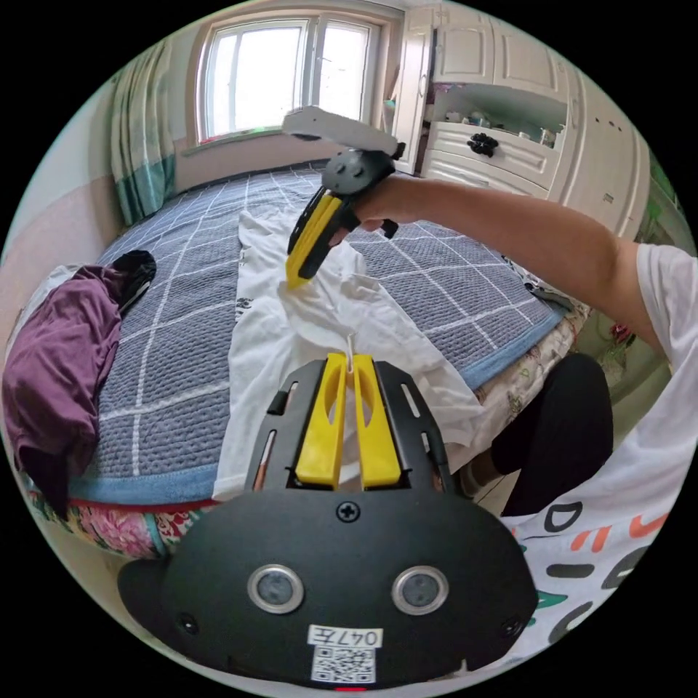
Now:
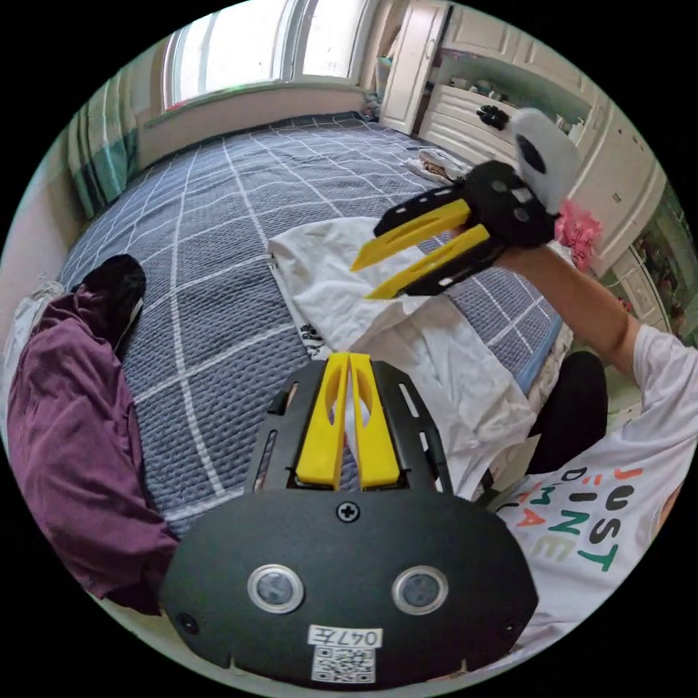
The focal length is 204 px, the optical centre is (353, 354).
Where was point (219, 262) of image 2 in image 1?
[208, 263]
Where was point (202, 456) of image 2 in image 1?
[140, 379]
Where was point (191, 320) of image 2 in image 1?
[174, 297]
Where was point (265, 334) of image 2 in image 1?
[214, 306]
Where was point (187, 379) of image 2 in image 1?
[155, 329]
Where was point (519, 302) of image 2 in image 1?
[486, 301]
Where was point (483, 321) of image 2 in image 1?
[426, 311]
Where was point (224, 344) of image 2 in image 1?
[186, 311]
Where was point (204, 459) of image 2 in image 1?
[140, 381]
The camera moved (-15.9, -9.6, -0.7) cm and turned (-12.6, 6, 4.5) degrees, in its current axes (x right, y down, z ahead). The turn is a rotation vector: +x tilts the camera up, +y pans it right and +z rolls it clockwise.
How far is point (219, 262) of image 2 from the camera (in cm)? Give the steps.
In image 1: (208, 263)
Lens distortion: too large to triangulate
Depth by eye ~ 29.8 cm
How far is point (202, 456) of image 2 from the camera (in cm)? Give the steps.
In image 1: (140, 379)
Lens distortion: too large to triangulate
Depth by eye ~ 17.9 cm
